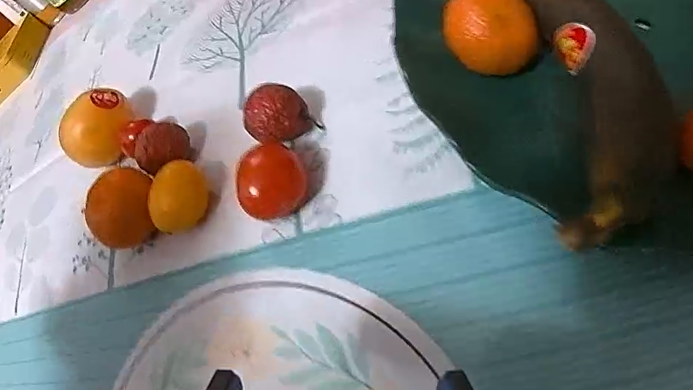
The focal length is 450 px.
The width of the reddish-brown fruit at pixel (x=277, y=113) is 0.031 m.
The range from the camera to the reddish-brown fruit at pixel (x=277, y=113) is 0.198 m.
